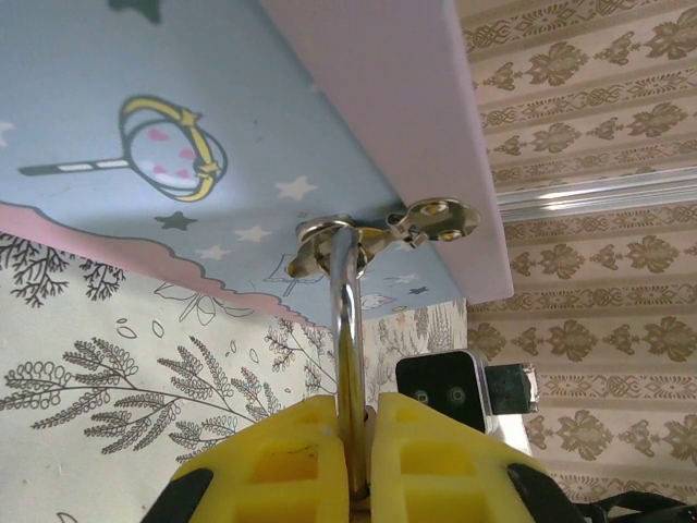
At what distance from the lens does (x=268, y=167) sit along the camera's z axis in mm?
63

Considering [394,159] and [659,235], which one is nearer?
[394,159]

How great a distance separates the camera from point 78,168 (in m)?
0.062

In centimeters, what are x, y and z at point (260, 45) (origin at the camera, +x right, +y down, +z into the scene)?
(-0.9, -2.2, 4.3)

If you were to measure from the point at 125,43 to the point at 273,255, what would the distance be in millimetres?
58

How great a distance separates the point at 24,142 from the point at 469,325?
2.456ft

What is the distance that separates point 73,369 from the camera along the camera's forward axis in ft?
0.323

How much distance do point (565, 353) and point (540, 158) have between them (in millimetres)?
320

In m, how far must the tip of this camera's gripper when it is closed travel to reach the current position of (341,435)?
0.021

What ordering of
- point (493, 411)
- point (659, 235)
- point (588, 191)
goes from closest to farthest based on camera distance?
point (493, 411) → point (659, 235) → point (588, 191)

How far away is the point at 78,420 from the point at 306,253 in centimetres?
6.8

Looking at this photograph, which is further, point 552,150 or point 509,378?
point 552,150

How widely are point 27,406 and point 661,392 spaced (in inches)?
29.05

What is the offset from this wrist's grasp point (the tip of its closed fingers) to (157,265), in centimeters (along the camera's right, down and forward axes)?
(-4.6, -3.4, 0.3)

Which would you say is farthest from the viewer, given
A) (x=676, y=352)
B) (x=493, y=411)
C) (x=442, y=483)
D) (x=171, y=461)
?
(x=676, y=352)

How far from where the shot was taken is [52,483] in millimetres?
92

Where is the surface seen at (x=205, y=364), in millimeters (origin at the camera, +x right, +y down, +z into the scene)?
(-48, 33, 138)

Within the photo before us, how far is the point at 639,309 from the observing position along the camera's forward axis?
656 millimetres

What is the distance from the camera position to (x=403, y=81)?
0.155ft

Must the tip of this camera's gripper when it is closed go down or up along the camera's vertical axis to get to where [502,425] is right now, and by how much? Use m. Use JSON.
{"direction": "down", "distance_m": 0.041}

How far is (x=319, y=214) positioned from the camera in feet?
0.254

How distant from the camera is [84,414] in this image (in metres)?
0.100

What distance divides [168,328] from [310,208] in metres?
0.075

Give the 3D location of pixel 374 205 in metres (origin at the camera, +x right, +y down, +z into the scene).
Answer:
(0.004, -0.010, 0.074)

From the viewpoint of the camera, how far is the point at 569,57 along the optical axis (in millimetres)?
534

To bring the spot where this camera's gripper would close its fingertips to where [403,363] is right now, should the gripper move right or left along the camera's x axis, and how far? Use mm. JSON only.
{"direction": "right", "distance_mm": 24}

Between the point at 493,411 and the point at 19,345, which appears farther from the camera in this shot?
the point at 493,411
